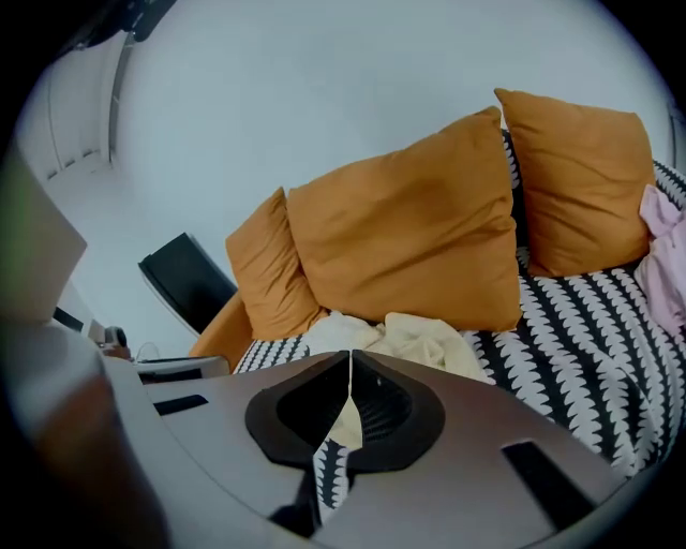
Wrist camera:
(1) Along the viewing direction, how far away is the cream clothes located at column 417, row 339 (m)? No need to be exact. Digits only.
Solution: 0.22
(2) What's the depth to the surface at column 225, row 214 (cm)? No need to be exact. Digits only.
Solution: 65
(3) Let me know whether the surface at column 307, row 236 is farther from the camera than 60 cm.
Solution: No.
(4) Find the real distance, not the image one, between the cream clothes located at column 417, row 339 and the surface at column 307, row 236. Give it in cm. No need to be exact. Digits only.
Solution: 31
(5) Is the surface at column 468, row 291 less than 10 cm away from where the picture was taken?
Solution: No.
